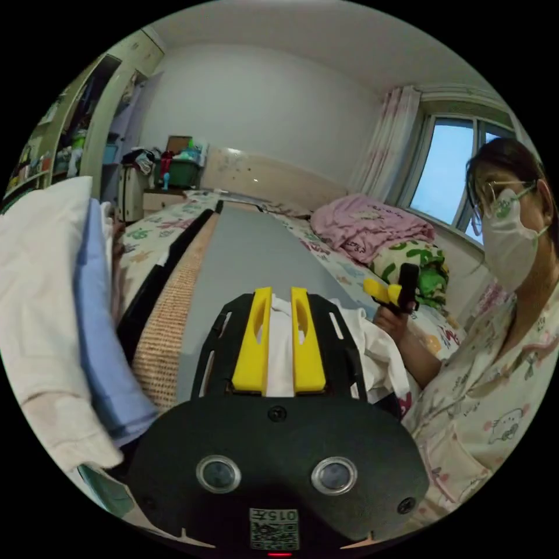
I want the depth gap: how far behind point x=198, y=332 is point x=154, y=253 in feet? Just the number. -> 0.6
